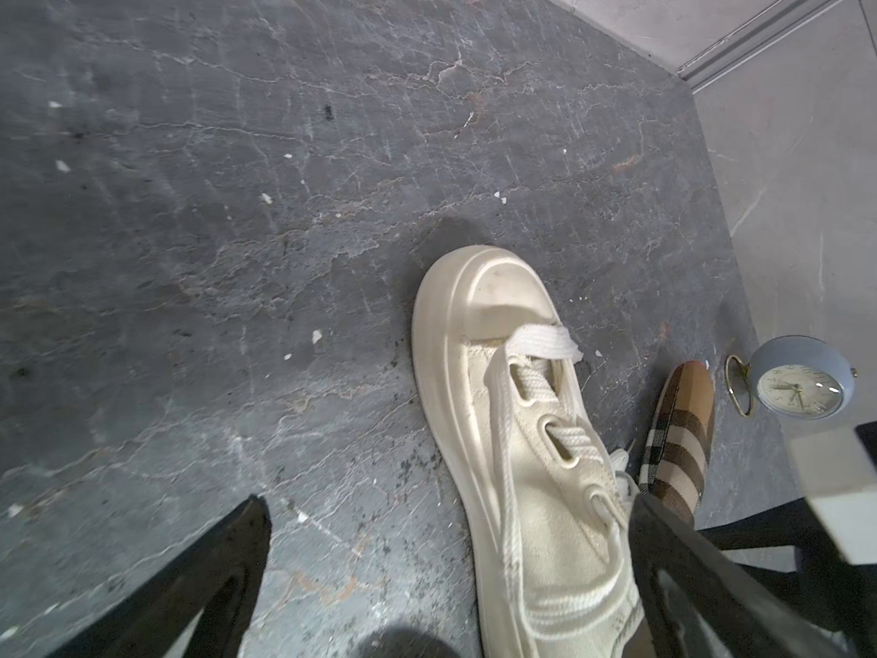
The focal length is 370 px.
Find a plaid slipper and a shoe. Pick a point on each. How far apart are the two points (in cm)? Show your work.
Plaid slipper: pixel (674, 464), depth ~ 28.9 cm
Shoe: pixel (495, 350), depth ~ 18.7 cm
Offset across the image ~ 18.0 cm
Depth offset = 28.9 - 18.7 = 10.2 cm
Distance = sqrt(offset across the image**2 + depth offset**2) = sqrt(18.0**2 + 10.2**2) = 20.7 cm
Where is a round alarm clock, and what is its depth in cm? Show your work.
Pixel: (798, 375)
Opposite edges: (788, 417), (792, 336)
Size in the image = sqrt((792 - 788)**2 + (417 - 336)**2) = 81 px
True size ~ 9.1 cm
Distance from the camera = focal length * true size / size in the image = 370 * 9.1 / 81 = 41.6 cm
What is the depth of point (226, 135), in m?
0.179
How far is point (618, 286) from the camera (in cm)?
35.0
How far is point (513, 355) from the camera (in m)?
0.184
